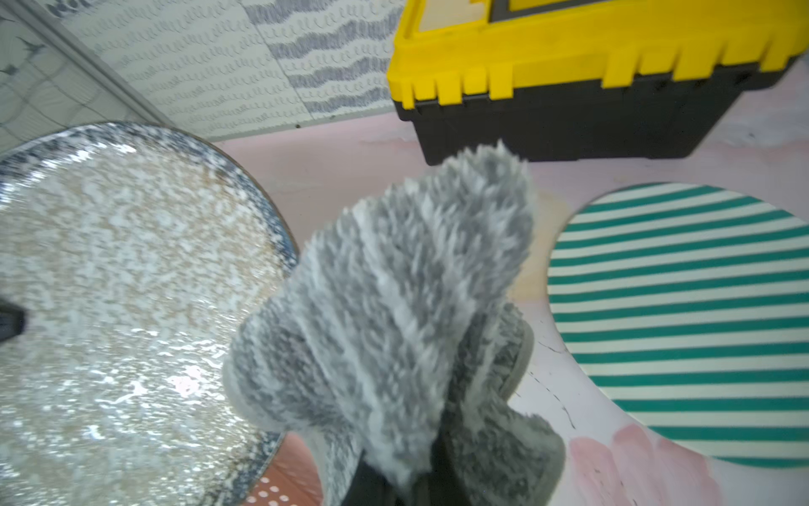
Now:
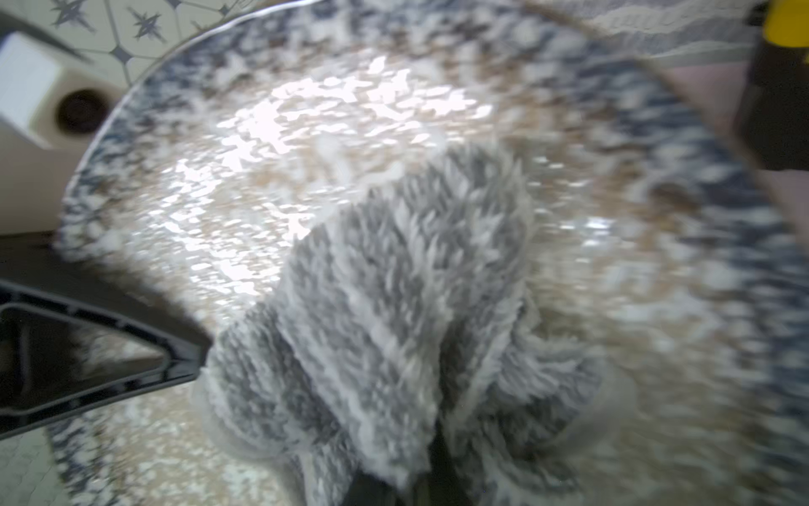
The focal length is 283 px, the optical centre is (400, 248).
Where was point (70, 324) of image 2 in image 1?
out of view
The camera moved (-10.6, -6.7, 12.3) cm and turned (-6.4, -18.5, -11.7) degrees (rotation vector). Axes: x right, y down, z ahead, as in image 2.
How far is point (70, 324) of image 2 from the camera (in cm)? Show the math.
Match in image 1: out of view, so can't triangulate
Depth by eye ≈ 10.9 cm
